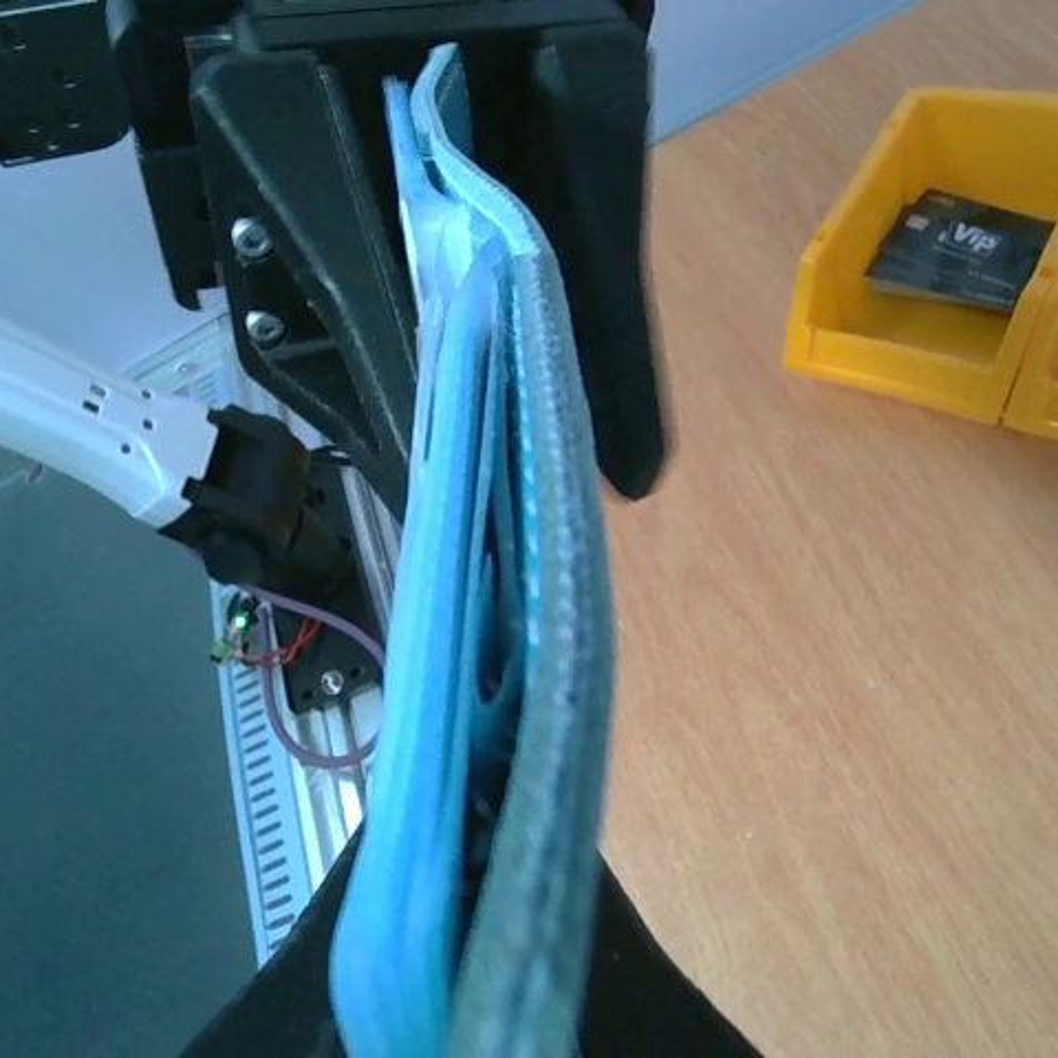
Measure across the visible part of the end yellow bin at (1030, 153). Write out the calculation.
True size ≈ 18.1 cm
Opposite edges: (876, 391), (1015, 94)
Apparent size = √((1015 − 876)² + (391 − 94)²) = 328 px
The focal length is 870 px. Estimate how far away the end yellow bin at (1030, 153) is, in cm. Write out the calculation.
Depth = focal length × true size / apparent size = 870 × 18.1 / 328 = 48.0 cm
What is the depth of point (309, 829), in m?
0.518
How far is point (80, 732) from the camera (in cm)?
62.5
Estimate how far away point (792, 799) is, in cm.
42.7
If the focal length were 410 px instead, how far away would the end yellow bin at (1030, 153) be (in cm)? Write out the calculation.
Depth = focal length × true size / apparent size = 410 × 18.1 / 328 = 22.6 cm
